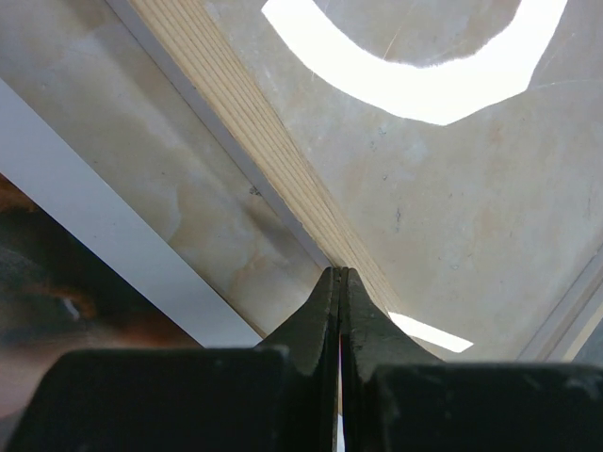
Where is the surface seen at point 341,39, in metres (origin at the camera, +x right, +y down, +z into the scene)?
(0.015, -0.069, 0.148)

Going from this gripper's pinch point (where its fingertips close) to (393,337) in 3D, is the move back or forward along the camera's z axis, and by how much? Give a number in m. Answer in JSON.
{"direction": "back", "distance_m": 0.066}

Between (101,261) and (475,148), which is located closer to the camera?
(101,261)

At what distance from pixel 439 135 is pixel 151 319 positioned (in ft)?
0.460

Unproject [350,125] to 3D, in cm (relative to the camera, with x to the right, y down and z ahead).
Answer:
(1.9, -3.9, 15.9)

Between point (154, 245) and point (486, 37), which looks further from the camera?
point (486, 37)

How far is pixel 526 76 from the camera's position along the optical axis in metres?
0.200

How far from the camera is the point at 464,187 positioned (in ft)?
0.647

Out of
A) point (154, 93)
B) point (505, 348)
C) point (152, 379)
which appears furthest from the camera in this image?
point (505, 348)

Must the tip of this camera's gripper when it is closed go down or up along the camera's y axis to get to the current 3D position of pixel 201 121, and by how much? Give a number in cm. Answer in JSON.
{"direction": "up", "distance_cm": 5.3}

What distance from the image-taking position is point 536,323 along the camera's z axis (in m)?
0.263

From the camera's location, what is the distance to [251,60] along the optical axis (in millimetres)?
136

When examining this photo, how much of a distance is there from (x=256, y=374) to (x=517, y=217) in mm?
232

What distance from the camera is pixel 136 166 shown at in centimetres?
12.8

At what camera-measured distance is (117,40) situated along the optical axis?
0.118 m

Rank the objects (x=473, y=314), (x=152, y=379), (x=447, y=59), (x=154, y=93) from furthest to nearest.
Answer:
(x=473, y=314) > (x=447, y=59) > (x=154, y=93) > (x=152, y=379)

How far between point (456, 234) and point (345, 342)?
143mm

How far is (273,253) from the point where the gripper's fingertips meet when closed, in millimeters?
27

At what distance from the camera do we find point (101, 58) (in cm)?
11.7

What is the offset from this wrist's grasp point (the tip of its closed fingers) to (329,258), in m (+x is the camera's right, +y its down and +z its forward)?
(-0.004, -0.008, -0.001)

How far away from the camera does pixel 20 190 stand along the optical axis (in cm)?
11.2

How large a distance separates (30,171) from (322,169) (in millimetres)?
91

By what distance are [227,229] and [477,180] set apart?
5.13 inches

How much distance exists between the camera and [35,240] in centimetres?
11.7

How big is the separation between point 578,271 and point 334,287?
9.69 inches

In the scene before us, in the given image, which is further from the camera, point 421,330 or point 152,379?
point 421,330

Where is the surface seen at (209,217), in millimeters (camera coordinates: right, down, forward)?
(-31, -3, 142)
